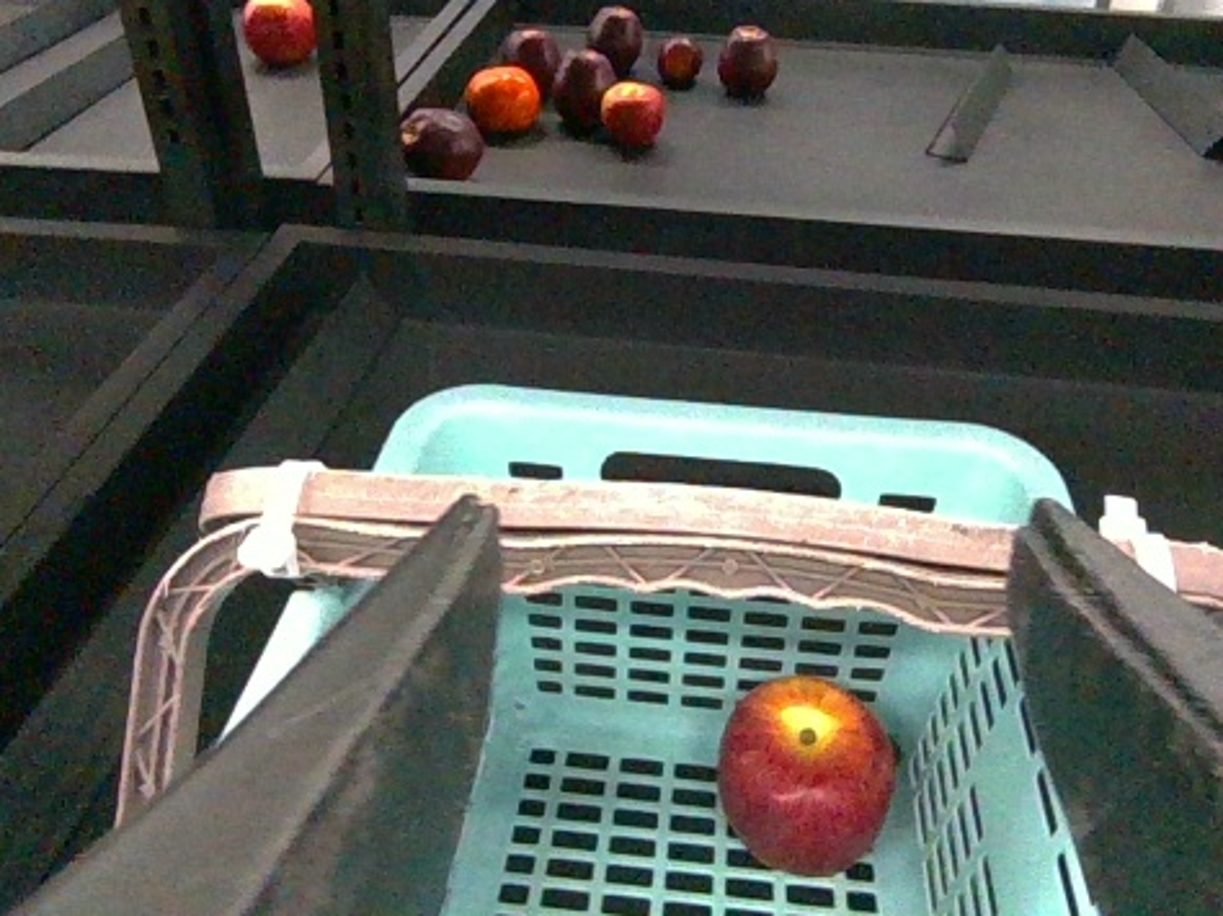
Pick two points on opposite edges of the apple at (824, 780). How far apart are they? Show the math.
Actual size ~ 7.6 cm
Edges: (721, 754), (891, 797)
Size in the image = sqrt((891 - 721)**2 + (797 - 754)**2) = 175 px
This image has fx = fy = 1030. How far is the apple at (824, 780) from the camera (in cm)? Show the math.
Distance from the camera = focal length * actual size / size in the image = 1030 * 7.6 / 175 = 44.7 cm
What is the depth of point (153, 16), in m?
0.774
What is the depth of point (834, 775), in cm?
43.9
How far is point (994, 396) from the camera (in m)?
0.799
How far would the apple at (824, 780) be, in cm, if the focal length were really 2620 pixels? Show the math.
Distance from the camera = focal length * actual size / size in the image = 2620 * 7.6 / 175 = 113.8 cm
